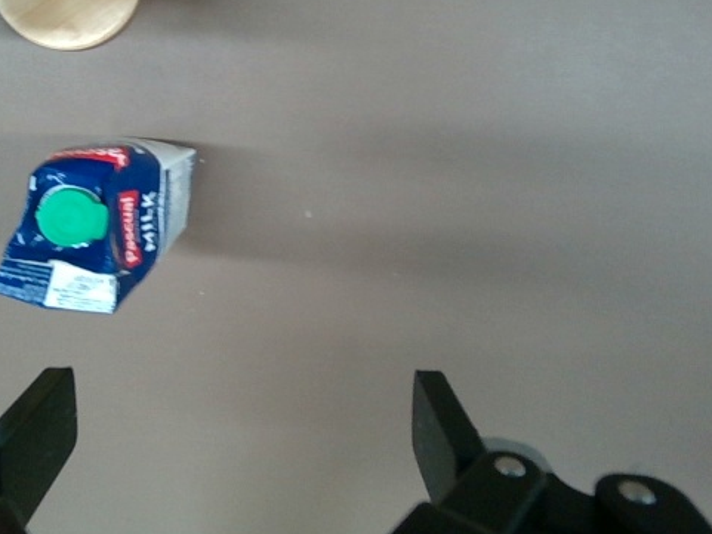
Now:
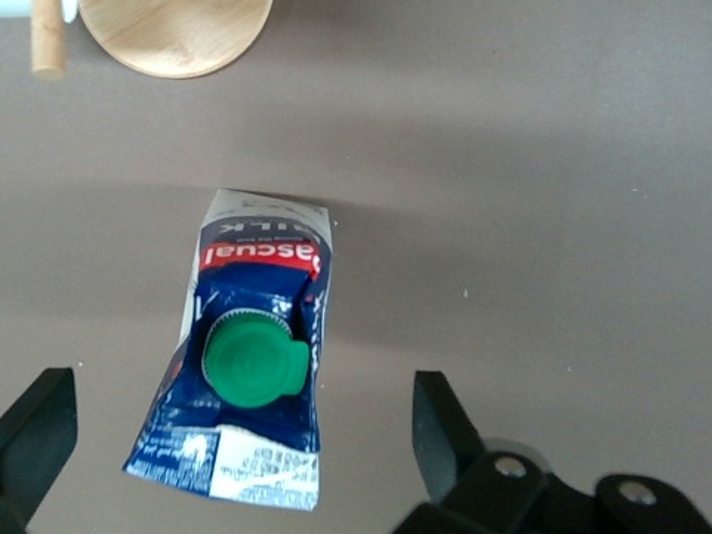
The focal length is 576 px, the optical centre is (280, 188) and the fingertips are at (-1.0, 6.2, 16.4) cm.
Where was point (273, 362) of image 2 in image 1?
[83, 217]
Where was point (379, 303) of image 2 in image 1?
[240, 223]
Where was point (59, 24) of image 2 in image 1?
out of view
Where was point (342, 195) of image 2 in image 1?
[206, 139]
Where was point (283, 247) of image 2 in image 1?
[100, 149]
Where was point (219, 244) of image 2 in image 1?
[66, 153]
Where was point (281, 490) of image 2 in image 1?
[90, 300]
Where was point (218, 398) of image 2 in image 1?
[47, 241]
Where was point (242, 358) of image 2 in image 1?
[63, 215]
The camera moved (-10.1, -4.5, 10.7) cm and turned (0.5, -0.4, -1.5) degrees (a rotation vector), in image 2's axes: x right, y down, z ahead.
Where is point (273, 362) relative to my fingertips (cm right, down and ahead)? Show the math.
Match in image 1: (83, 217)
Lens distortion: small
Without the rotation = (83, 217) rotated by (-0.5, 0.4, 1.5) degrees = (87, 217)
Shift in x = 87 - 273 = -186 px
Pixels from centre = 87 - 280 = -193 px
Depth = (focal length * move right - pixels from centre * move ahead) / shift = (576 * (-10.1) - (-193) * 10.7) / (-186) = (-5817.6 - (-2065.1)) / (-186) = -3752.5 / (-186) = 20.2 cm
Right of the camera = (x - centre x) * depth / focal length = (273 - 280) * 20.2 / 576 = -0.2 cm
Down from the camera = (y - centre y) * depth / focal length = (362 - 188) * 20.2 / 576 = 6.1 cm
From the fingertips = (right, down, depth) - fingertips = (-0.2, 6.1, 20.2) - (-1.0, 6.2, 16.4) = (0.8, -0.1, 3.8) cm
If I closed now, would that point be between the fingertips? no
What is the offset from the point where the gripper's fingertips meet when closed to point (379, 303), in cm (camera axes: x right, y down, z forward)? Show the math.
Match in image 1: (240, 223)
Lens distortion: small
Without the rotation = (240, 223) rotated by (-0.5, 0.4, 1.5) degrees = (243, 227)
Shift in x = 243 - 379 = -136 px
Pixels from centre = 243 - 280 = -37 px
Depth = (focal length * move right - pixels from centre * move ahead) / shift = (576 * (-10.1) - (-37) * 10.7) / (-136) = (-5817.6 - (-395.9)) / (-136) = -5421.7 / (-136) = 39.9 cm
Right of the camera = (x - centre x) * depth / focal length = (379 - 280) * 39.9 / 576 = 6.9 cm
Down from the camera = (y - centre y) * depth / focal length = (303 - 188) * 39.9 / 576 = 8.0 cm
From the fingertips = (right, down, depth) - fingertips = (6.9, 8.0, 39.9) - (-1.0, 6.2, 16.4) = (7.9, 1.8, 23.5) cm
If I closed now, would that point be between the fingertips? no
